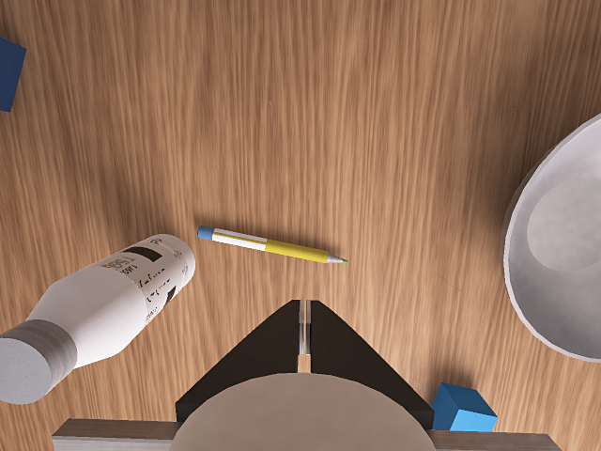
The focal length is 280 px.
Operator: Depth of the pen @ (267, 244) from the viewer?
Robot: 21.8cm.
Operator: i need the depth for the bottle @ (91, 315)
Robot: 12.9cm.
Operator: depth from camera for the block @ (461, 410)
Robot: 22.8cm.
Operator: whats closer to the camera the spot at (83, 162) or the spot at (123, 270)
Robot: The spot at (123, 270).
